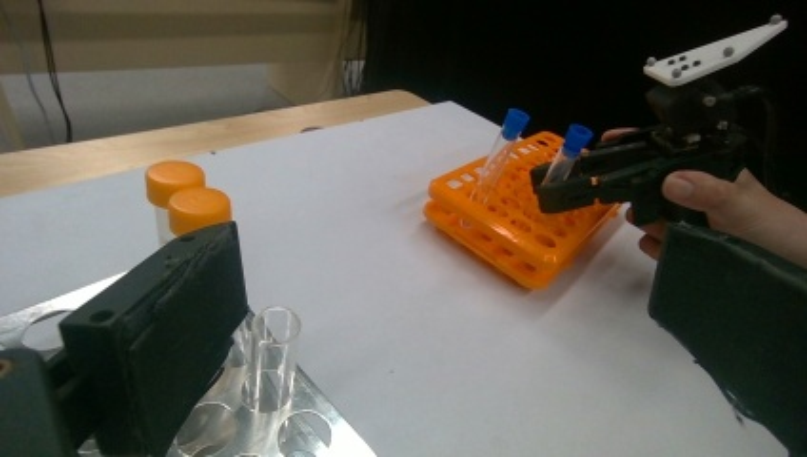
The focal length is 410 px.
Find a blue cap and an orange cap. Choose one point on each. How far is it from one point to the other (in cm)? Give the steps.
Blue cap: at (516, 119), depth: about 30.1 cm
Orange cap: at (172, 176), depth: about 15.7 cm
Difference in the image plane: about 18.1 cm
Depth difference = 30.1 - 15.7 = 14.4 cm
Straight-line distance = sqrt(difference in the image plane^2 + depth difference^2) = sqrt(18.1^2 + 14.4^2) = 23.1 cm
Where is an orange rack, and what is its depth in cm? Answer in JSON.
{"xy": [530, 242], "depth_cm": 31.3}
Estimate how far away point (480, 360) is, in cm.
27.7
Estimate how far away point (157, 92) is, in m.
1.89
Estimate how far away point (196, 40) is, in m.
1.42
